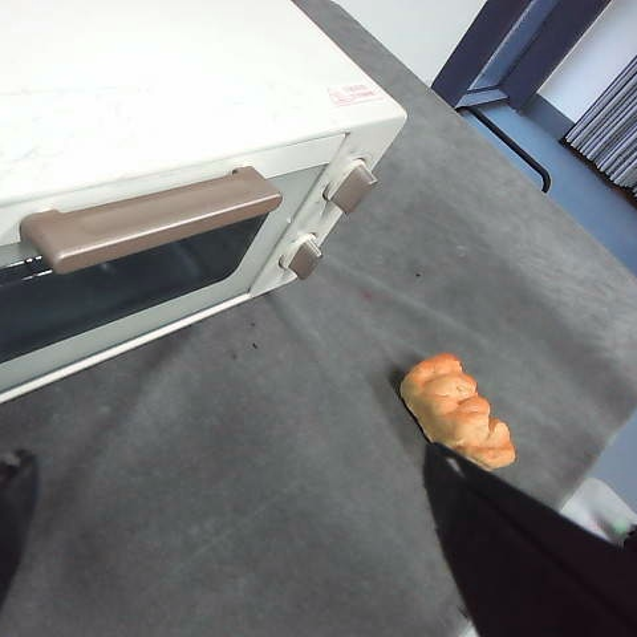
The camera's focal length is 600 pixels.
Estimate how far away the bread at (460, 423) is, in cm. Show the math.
Actual span: about 9.9 cm
Endpoints: (419, 364), (492, 467)
Span in the image = sqrt((492 - 419)^2 + (467 - 364)^2) = 126 px
Depth = focal length * actual span / span in the image = 600 * 9.9 / 126 = 47.1 cm
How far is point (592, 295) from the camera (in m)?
0.77
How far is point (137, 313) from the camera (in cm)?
40.2
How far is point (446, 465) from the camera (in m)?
0.11
